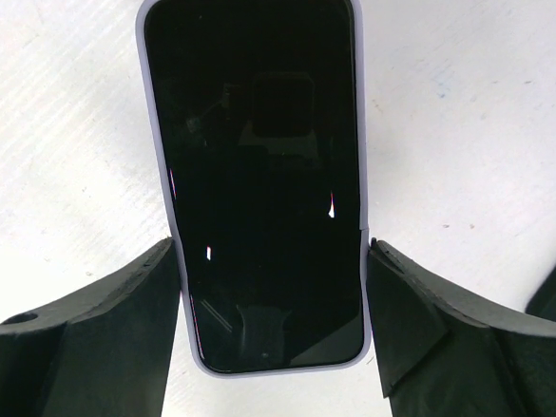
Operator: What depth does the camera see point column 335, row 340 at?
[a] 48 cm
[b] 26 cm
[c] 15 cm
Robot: c
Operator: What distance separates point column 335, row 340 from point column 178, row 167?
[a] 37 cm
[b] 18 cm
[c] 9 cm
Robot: c
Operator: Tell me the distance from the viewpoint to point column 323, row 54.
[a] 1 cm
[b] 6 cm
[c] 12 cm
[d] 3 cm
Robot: c
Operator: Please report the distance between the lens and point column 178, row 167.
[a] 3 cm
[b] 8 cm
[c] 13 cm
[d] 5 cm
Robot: c
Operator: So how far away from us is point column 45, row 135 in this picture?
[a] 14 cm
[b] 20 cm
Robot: b
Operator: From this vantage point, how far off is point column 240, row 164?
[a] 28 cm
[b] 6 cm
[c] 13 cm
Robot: c
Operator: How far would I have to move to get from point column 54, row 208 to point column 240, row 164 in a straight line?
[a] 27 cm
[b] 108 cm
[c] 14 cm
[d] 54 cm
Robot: c
